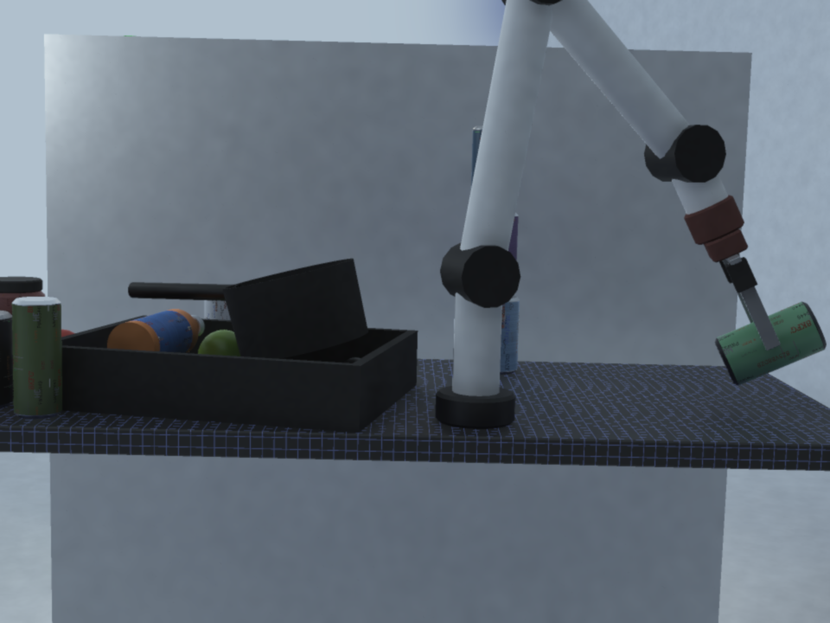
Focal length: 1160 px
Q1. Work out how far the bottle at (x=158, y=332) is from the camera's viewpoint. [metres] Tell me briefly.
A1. The camera is 1.38 m from the bottle at (x=158, y=332).

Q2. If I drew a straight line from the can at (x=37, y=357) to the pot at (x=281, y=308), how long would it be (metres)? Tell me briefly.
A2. About 0.28 m apart.

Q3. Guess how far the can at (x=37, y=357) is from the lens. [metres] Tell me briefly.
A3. Roughly 1.30 m.

